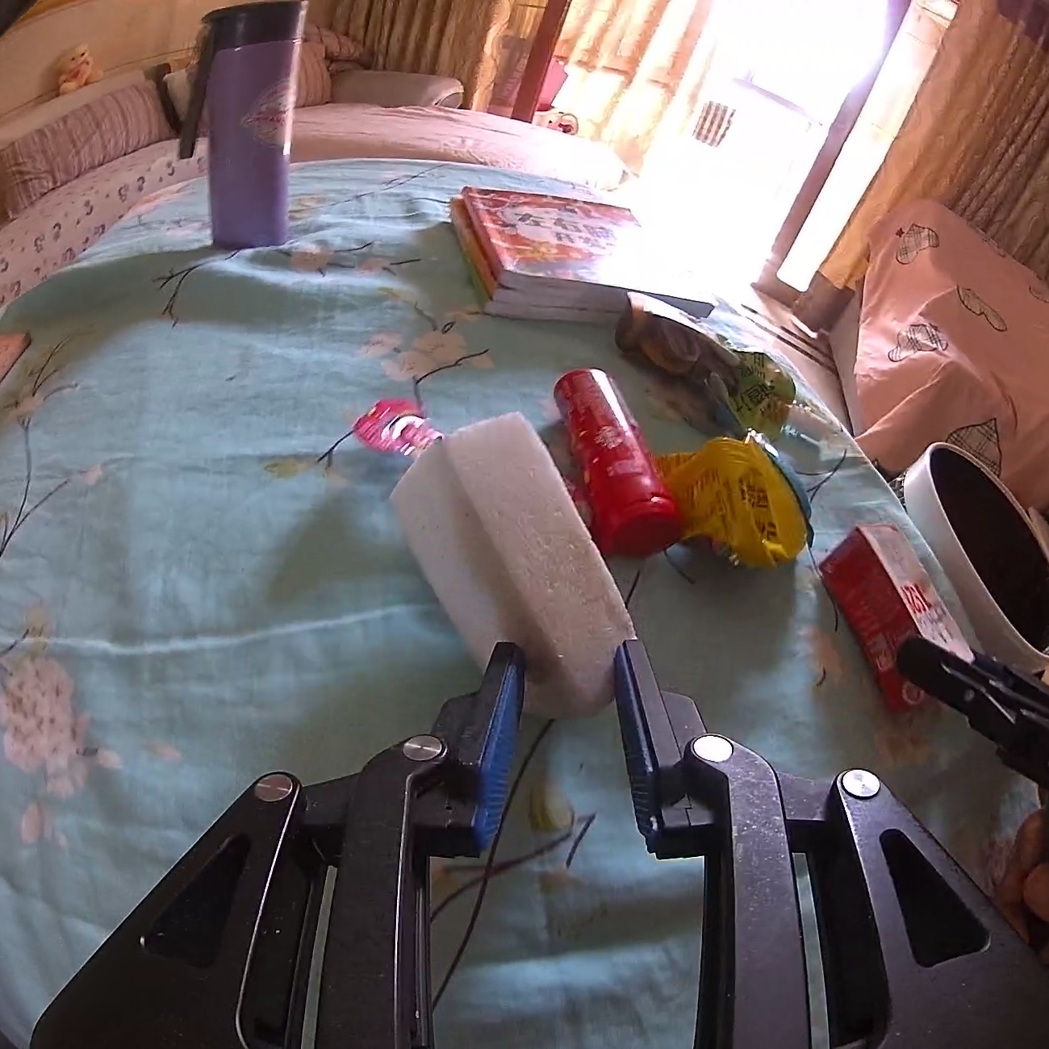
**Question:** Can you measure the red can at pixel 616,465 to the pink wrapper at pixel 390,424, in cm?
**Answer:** Close to 8.7 centimetres.

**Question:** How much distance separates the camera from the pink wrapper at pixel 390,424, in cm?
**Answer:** That's 17.7 centimetres.

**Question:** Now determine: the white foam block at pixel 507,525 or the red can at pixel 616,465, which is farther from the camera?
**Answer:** Looks like the red can.

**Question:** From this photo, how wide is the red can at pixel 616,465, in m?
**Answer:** The red can at pixel 616,465: about 0.029 metres.

